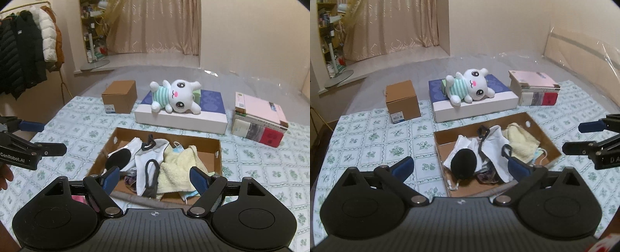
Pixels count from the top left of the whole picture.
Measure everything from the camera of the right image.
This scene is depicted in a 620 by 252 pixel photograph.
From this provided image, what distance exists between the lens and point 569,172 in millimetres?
72

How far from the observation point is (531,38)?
133.2 centimetres

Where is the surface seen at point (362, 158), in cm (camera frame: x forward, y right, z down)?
(40.7, -34.3, 12.1)

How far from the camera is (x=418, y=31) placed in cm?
161.1

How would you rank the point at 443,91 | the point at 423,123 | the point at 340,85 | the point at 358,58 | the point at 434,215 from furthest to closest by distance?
the point at 358,58
the point at 340,85
the point at 443,91
the point at 423,123
the point at 434,215

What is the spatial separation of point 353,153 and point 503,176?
0.513m

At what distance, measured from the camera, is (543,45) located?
142.8 cm

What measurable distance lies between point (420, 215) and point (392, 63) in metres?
1.520

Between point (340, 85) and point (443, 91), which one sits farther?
point (340, 85)

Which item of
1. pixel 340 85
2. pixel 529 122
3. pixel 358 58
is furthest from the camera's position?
pixel 358 58

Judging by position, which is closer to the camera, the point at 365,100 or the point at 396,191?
the point at 396,191

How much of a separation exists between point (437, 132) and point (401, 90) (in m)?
0.273

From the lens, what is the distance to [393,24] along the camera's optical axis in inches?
56.30

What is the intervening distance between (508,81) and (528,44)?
0.990 meters

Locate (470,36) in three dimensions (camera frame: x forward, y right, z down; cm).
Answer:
(119.1, 9.1, -82.1)

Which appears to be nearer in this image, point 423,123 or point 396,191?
point 396,191

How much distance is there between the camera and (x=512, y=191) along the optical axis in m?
0.067

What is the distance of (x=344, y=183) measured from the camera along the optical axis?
62 mm

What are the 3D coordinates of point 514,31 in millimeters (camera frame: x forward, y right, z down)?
(1241, 565, -980)

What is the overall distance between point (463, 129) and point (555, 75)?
3.499ft

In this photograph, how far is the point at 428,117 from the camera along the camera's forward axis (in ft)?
1.904

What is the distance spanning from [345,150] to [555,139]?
0.817 metres

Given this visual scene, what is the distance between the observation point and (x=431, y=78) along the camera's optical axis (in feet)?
2.810
